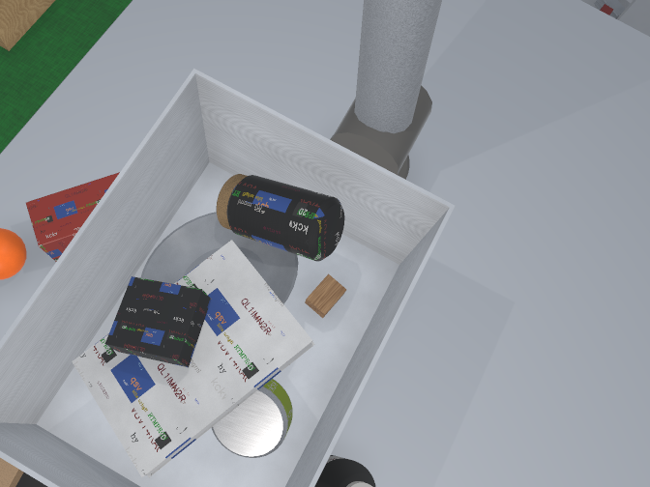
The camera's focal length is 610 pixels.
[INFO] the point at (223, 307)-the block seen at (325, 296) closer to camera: the point at (223, 307)
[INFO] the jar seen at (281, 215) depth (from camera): 631 mm
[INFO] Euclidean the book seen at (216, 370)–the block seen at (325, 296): 210 mm
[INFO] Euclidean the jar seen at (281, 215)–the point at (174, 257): 167 mm
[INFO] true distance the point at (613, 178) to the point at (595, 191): 37 mm
